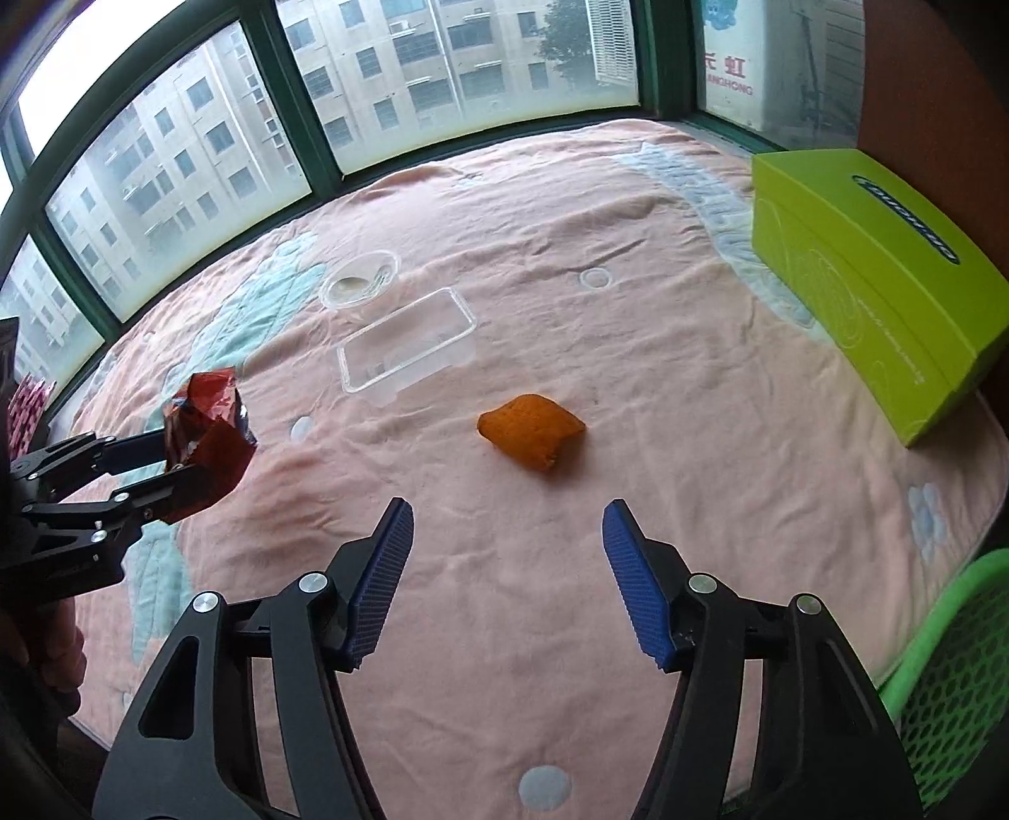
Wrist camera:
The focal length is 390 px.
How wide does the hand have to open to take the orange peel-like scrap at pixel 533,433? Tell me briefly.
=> It's about 42 mm across.
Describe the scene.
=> A pale pink quilted cloth is spread out beside green-framed windows, with a multi-storey building outside. On it are an orange item, a clear plastic container, a round clear lid-like piece and a green box. Black grippers with blue pads reach in, and the one on the left holds a crumpled red wrapper.
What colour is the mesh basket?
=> Bright green
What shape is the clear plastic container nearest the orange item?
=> It is rectangular with rounded corners.
